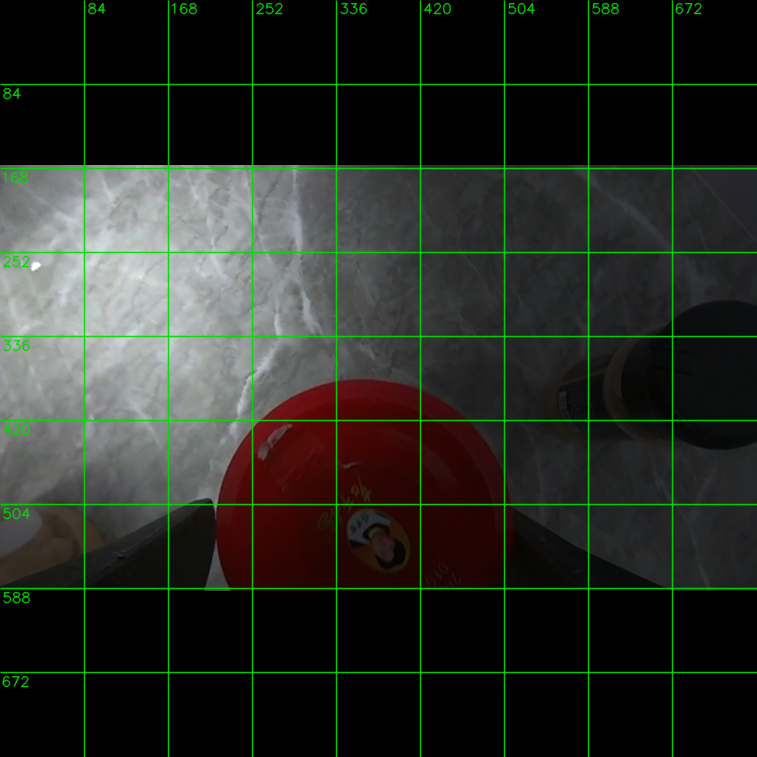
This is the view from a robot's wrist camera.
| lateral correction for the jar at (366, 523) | 0.6 cm to the right |
